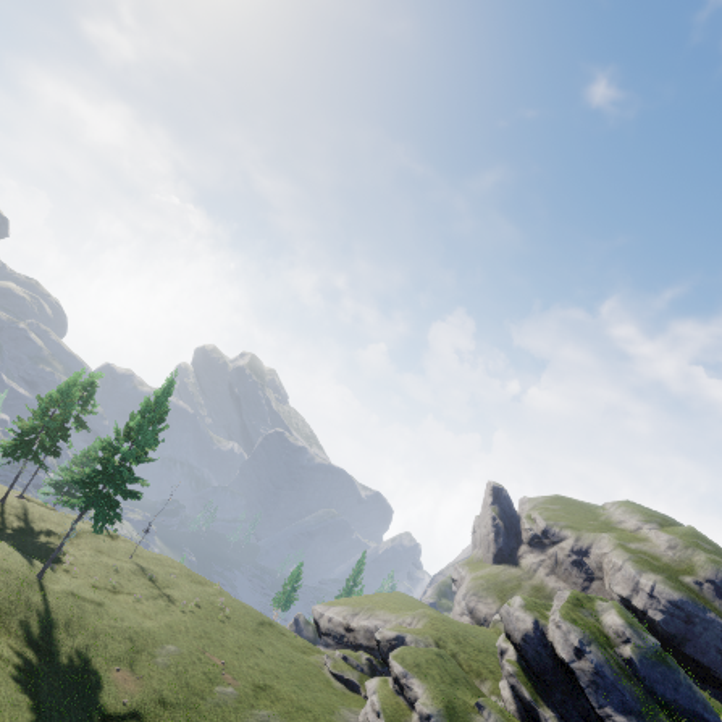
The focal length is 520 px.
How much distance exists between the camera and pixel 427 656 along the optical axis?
38.4 metres

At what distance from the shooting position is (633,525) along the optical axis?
66266 mm

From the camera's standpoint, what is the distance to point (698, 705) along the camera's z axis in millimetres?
30406

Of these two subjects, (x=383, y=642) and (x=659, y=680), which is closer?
(x=659, y=680)

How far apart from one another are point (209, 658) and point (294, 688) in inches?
261

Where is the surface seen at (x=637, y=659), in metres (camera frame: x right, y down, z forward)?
(17.26, 18.82, 31.73)

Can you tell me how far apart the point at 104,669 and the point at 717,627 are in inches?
2088

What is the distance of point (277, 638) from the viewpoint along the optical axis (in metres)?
46.1

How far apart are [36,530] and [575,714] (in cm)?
4388

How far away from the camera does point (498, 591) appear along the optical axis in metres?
62.6

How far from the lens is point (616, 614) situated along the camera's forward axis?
34918mm

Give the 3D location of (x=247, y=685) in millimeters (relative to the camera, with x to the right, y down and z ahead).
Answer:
(-7666, 22280, 34696)

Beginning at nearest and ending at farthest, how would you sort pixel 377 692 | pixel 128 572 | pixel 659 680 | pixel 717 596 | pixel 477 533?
pixel 659 680
pixel 377 692
pixel 128 572
pixel 717 596
pixel 477 533

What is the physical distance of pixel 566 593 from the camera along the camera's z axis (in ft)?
125

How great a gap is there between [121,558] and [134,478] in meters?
19.0

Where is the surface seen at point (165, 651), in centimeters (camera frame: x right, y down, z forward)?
(-1281, 1928, 3357)

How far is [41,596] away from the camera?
101 feet

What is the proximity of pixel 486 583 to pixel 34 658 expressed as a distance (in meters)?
51.8

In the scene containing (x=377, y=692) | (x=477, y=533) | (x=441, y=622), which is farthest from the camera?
(x=477, y=533)

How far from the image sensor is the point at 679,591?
50.8 m

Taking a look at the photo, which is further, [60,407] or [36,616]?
[60,407]

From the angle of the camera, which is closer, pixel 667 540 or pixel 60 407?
pixel 60 407

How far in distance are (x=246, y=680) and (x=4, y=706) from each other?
17025mm
